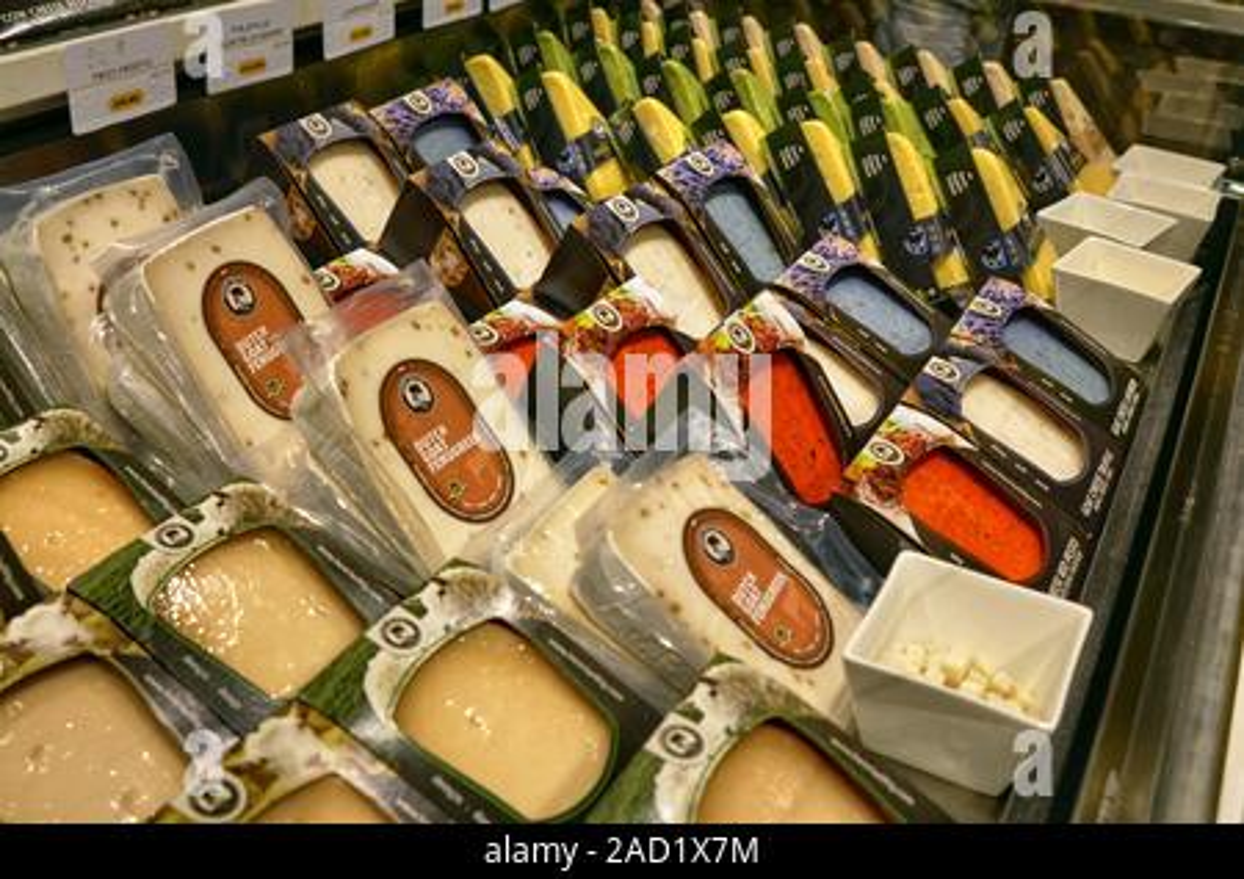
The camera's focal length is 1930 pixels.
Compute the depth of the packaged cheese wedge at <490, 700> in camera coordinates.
80.0cm
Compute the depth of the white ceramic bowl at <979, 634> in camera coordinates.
84.7cm
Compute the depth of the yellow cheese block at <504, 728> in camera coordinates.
79.4cm
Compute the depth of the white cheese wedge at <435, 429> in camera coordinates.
93.5cm
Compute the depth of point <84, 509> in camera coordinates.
87.9cm
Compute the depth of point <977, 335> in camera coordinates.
108.5cm
